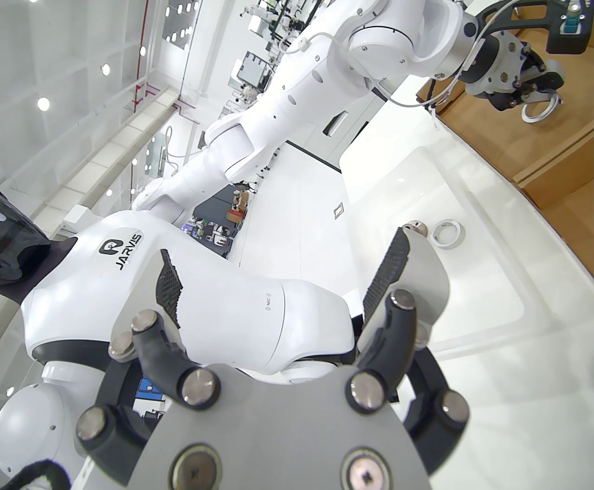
the spot at pixel [346, 119] depth from viewpoint (m)	0.91
farther item, the spot at pixel [522, 266] vs the spot at pixel [127, 123]	spot at pixel [127, 123]
distance from the spot at pixel [346, 119] to the spot at pixel [508, 435] (m)	0.99
farther item, the spot at pixel [410, 38] vs the spot at pixel [101, 178]	spot at pixel [101, 178]
the spot at pixel [508, 435] depth from viewpoint (m)	0.21
depth reading for the spot at pixel [125, 134] (m)	4.89
line length the spot at pixel [125, 134] to the spot at pixel [101, 178] (m)	1.26
